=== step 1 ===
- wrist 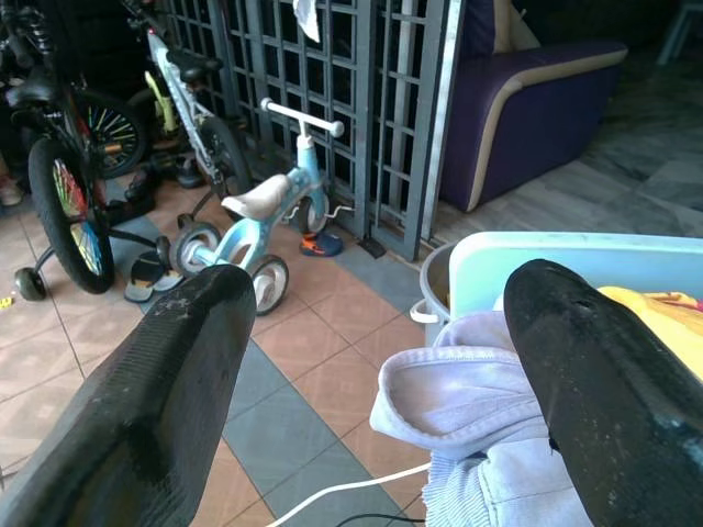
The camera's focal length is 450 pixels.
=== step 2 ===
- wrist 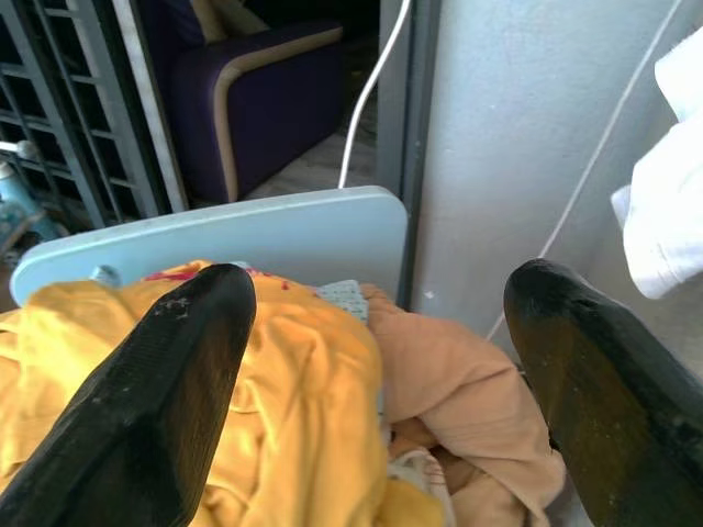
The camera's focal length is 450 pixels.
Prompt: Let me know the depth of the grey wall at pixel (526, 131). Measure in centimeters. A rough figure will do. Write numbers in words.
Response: seventy-one centimetres

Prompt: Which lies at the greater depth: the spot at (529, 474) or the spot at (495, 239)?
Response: the spot at (495, 239)

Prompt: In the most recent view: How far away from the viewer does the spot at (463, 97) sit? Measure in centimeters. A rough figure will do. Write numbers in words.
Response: seventy-two centimetres

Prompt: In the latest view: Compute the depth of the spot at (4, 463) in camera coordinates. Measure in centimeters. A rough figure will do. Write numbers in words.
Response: eighteen centimetres

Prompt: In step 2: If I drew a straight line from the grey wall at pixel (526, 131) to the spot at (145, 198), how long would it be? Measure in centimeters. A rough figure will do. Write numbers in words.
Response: eighty-seven centimetres

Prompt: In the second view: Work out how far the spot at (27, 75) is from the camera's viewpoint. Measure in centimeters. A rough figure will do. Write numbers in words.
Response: ninety-eight centimetres

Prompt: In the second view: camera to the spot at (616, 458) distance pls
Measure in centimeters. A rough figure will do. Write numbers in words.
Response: seven centimetres

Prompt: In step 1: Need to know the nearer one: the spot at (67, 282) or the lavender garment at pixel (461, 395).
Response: the lavender garment at pixel (461, 395)

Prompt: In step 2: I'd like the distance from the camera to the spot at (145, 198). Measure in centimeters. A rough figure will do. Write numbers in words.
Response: one hundred eight centimetres

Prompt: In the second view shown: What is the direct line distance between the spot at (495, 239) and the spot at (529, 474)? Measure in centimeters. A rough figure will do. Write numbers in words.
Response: sixty-two centimetres

